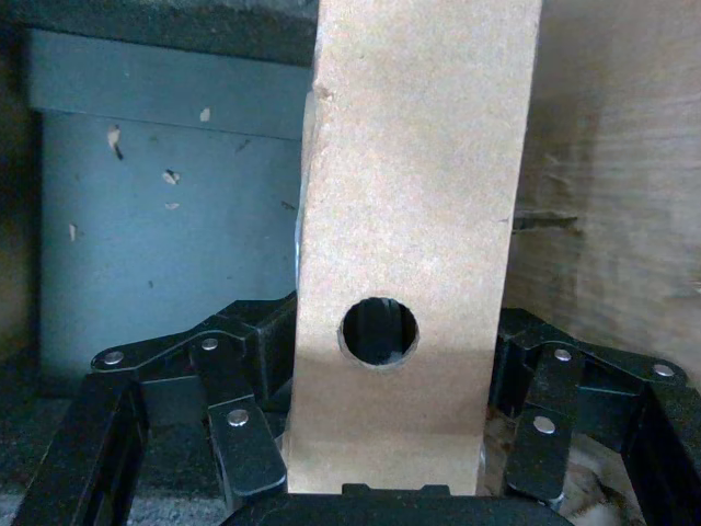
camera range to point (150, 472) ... 23.4 centimeters
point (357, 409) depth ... 12.5 centimeters
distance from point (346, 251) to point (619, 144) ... 8.8 centimeters
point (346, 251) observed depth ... 12.0 centimeters
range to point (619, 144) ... 14.0 centimeters
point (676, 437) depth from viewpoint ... 8.9 centimeters
